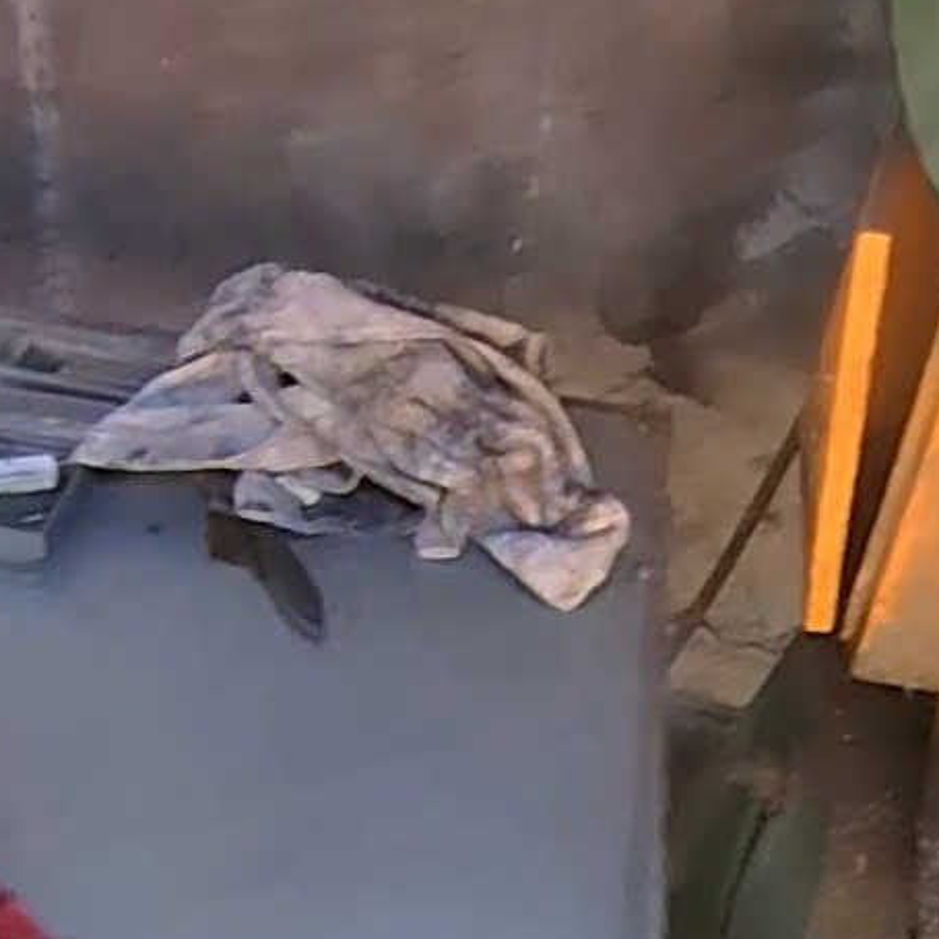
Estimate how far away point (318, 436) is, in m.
0.63
